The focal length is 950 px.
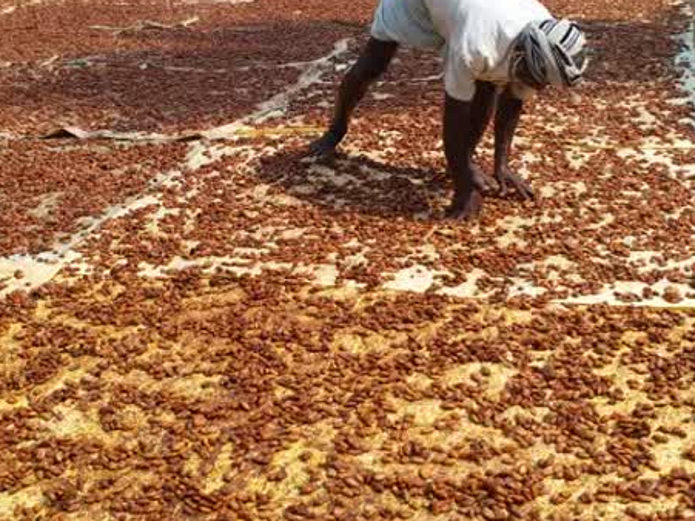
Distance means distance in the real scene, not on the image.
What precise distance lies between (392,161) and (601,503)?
279 cm

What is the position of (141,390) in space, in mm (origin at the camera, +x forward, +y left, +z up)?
(2955, 640, -403)

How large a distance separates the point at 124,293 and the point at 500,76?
1687 mm

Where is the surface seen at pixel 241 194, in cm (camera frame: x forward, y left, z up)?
(457, 51, 32)

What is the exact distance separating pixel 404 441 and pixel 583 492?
0.50 meters

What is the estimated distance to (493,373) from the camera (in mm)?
2994

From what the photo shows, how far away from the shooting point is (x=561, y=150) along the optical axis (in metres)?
5.05

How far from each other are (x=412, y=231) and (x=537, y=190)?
0.75m

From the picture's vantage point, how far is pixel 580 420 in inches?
108

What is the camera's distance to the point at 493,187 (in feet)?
14.6

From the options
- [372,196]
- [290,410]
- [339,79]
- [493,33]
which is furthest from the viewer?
[339,79]

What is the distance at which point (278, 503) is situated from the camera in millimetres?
2463

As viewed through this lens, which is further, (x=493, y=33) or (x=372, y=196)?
(x=372, y=196)

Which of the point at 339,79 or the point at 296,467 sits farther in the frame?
the point at 339,79

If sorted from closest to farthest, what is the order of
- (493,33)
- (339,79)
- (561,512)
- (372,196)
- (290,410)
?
(561,512) → (290,410) → (493,33) → (372,196) → (339,79)

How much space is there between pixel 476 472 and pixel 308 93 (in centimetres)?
436

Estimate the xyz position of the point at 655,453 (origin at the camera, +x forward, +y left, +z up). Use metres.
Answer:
(2.60, -0.83, -0.52)

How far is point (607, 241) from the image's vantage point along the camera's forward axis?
3.91 meters

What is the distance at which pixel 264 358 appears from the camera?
310 centimetres

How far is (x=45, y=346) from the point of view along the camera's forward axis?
10.6 ft

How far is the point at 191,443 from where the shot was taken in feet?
8.84

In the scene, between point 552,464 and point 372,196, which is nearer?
point 552,464

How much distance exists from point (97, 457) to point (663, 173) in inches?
124
